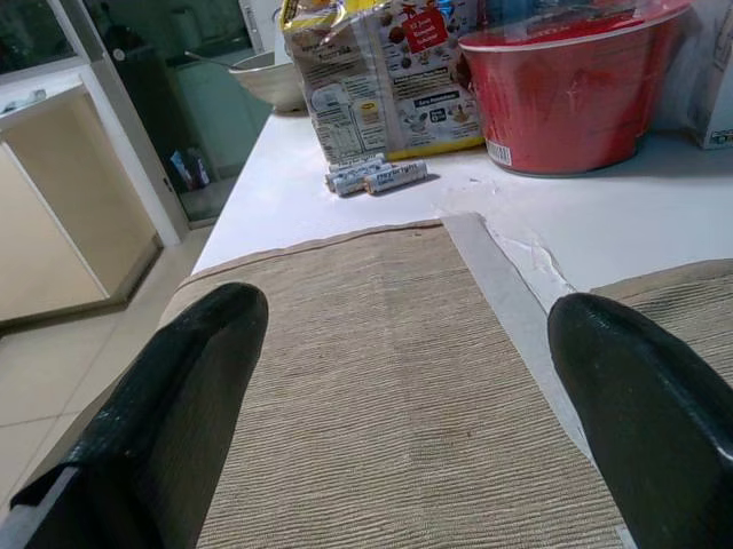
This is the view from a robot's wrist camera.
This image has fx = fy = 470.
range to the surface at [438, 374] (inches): 6.9
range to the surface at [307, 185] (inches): 14.6
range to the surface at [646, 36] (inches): 9.5
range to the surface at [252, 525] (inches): 5.5
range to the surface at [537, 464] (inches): 5.4
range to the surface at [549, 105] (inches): 10.6
